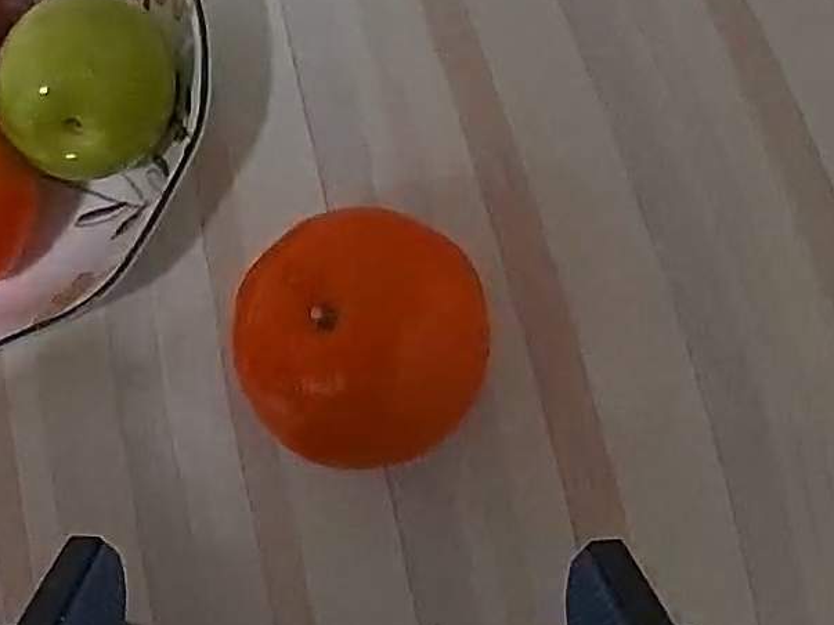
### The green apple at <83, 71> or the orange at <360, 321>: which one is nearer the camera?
the orange

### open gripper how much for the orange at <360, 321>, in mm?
approximately 59 millimeters

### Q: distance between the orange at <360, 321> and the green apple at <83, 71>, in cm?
approximately 10.7 centimeters

